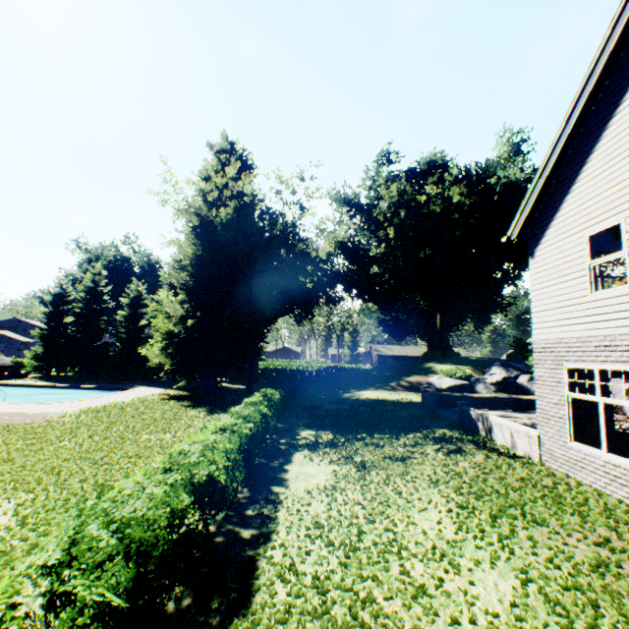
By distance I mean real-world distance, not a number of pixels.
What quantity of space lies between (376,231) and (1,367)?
152ft

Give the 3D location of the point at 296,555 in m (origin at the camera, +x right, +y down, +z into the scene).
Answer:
(-0.32, 4.30, 5.61)

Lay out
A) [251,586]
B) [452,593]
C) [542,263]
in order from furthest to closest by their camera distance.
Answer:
1. [542,263]
2. [251,586]
3. [452,593]

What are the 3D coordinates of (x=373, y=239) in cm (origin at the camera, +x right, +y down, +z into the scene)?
(854, -1080, 4519)

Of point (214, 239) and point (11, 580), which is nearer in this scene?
point (11, 580)

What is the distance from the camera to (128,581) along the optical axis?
3258 millimetres

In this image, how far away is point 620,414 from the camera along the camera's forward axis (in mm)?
14492

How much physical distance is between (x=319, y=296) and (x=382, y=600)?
168 feet

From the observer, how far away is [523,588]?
171 inches

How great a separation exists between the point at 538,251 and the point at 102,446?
54.5ft

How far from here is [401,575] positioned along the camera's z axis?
495cm

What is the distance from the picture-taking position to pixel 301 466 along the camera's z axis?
10414 mm

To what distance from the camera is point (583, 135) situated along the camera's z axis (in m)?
7.98

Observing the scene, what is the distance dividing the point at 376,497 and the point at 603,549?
4.07m

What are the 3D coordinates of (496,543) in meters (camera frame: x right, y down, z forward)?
(3.10, 3.89, 5.35)

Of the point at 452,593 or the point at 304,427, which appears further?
the point at 304,427

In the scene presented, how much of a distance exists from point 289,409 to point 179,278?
15033 mm

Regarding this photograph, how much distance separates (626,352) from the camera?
6.66 m

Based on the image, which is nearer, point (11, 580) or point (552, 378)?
point (11, 580)

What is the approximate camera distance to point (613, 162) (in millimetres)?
7117

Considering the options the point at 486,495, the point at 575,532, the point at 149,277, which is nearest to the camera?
the point at 575,532

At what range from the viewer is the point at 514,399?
61.8ft

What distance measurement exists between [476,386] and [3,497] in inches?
1241
